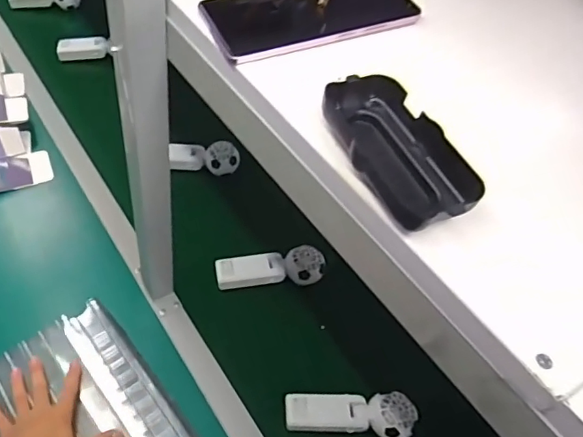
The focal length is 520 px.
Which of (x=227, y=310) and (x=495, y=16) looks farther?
(x=227, y=310)

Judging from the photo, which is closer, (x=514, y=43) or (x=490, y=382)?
(x=490, y=382)

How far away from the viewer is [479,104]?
630mm

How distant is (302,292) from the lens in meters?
0.827

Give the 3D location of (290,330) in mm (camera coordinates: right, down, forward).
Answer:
(-7, 174, 815)

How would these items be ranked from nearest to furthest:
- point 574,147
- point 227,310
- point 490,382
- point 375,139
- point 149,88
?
point 490,382 → point 375,139 → point 149,88 → point 574,147 → point 227,310

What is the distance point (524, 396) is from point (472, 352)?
0.100 ft

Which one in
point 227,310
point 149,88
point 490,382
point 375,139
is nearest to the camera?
point 490,382

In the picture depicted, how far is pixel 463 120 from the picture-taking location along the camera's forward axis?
66.3cm

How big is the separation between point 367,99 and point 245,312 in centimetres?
52.8

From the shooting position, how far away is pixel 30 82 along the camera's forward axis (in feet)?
3.341

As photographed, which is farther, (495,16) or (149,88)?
(495,16)

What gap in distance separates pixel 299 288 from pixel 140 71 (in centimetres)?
47.0

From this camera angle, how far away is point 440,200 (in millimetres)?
326

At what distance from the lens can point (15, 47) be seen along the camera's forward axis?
1.073 meters

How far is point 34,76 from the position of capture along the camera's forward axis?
3.378 ft

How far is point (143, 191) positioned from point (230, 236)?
0.298 m

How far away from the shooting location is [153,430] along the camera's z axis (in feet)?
2.055

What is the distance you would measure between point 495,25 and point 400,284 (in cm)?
36.5

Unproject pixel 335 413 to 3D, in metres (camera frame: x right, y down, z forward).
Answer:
(0.053, 0.264, 0.720)

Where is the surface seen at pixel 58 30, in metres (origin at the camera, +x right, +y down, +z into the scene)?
(-0.533, -0.431, 1.112)

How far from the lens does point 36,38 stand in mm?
1094

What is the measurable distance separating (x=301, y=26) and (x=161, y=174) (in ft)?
0.892
